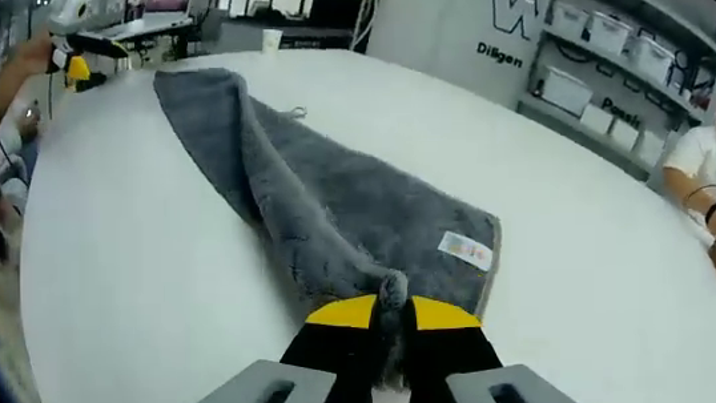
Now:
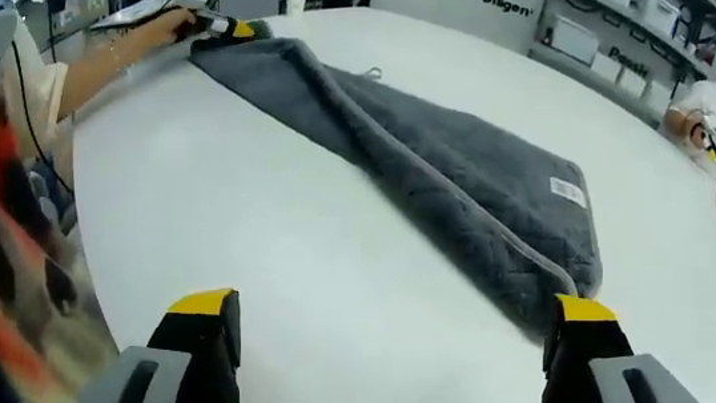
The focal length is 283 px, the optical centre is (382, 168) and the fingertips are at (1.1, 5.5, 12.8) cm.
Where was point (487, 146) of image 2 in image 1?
[377, 193]
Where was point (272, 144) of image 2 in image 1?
[170, 168]
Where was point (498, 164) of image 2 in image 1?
[377, 212]
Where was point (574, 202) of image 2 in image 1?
[468, 263]
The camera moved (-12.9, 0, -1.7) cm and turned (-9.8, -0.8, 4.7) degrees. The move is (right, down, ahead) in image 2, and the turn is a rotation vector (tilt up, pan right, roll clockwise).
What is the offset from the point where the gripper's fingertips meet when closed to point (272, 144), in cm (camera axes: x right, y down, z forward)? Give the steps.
In image 1: (170, 168)
Lens distortion: too large to triangulate
Depth by eye ~ 27.5 cm
Right of the camera ~ -11.4 cm
Down from the camera ~ -2.5 cm
From the fingertips = (right, down, depth) - fingertips = (-11.4, -2.5, 27.5) - (1.1, 5.5, 12.8) = (-12.5, -8.0, 14.7) cm
Between the fingers? no
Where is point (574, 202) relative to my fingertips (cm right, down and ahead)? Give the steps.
In image 1: (468, 263)
Lens distortion: too large to triangulate
Depth by eye ~ 26.4 cm
Right of the camera ~ 21.6 cm
Down from the camera ~ 3.8 cm
From the fingertips = (right, down, depth) - fingertips = (21.6, 3.8, 26.4) - (1.1, 5.5, 12.8) = (20.5, -1.7, 13.6) cm
Between the fingers? no
